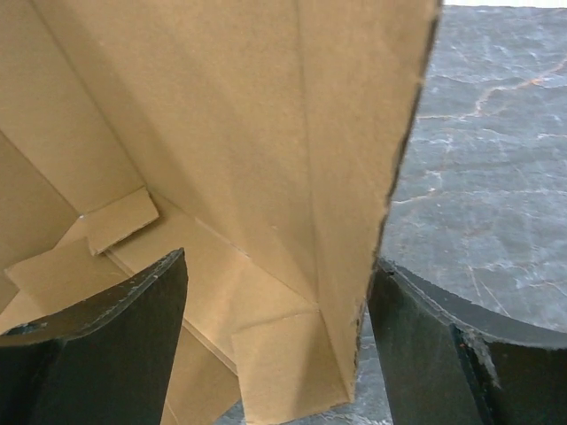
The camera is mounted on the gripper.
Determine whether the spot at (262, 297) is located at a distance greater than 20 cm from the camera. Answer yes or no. Yes.
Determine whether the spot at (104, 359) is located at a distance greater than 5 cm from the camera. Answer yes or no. Yes.
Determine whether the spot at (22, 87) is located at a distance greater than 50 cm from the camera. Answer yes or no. No.
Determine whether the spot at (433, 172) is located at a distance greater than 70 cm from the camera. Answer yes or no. No.
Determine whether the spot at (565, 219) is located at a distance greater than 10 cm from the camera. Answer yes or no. Yes.
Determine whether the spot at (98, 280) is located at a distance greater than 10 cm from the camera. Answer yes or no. Yes.
